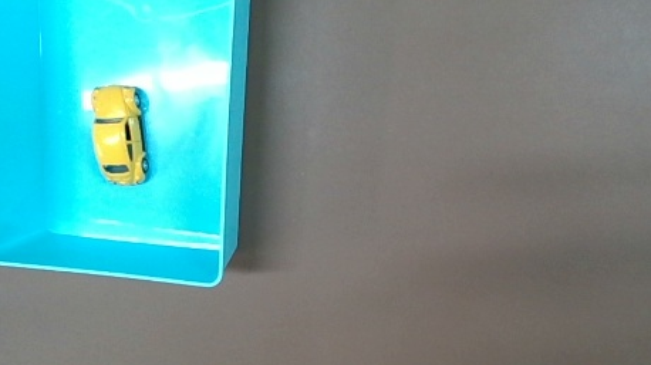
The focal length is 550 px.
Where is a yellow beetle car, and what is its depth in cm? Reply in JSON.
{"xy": [121, 152], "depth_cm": 57.1}
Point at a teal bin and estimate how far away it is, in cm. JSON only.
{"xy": [80, 0], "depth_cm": 57.8}
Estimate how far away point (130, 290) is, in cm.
64.9
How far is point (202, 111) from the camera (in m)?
0.603
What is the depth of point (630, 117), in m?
0.600
